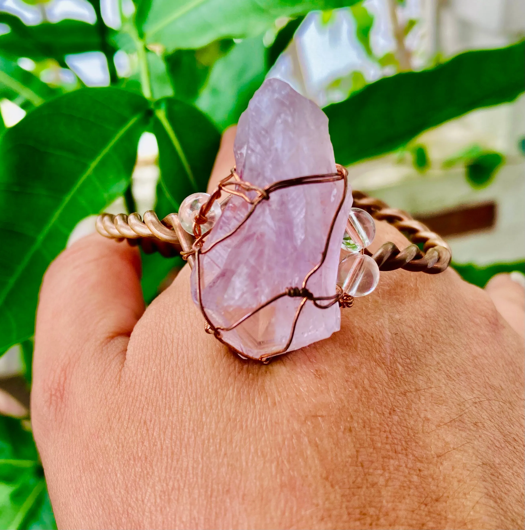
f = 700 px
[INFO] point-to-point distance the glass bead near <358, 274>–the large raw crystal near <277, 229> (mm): 21
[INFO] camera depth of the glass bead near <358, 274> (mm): 125
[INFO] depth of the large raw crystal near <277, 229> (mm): 112
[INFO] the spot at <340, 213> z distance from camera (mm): 115
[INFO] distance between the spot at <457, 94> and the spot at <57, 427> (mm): 117
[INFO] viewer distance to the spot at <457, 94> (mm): 168
